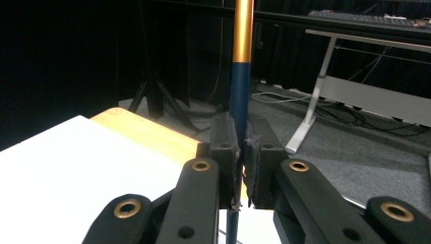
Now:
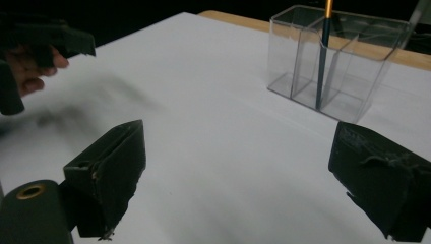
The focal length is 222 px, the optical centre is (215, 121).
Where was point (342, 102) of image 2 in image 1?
out of view
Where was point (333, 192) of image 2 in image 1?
out of view
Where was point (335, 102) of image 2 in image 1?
out of view
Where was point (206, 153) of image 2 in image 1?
out of view
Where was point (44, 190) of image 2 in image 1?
on the gripper
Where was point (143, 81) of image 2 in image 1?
out of view
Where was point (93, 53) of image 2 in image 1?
out of view
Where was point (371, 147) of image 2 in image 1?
on the gripper
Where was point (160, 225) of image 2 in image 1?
out of view
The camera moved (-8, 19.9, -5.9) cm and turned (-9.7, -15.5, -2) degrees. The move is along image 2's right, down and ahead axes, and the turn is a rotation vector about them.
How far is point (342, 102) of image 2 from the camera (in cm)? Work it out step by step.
In image 1: out of view, so can't triangulate
Depth by eye ~ 25.2 cm
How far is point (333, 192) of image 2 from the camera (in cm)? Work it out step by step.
In image 1: out of view, so can't triangulate
Depth by eye ~ 20.4 cm
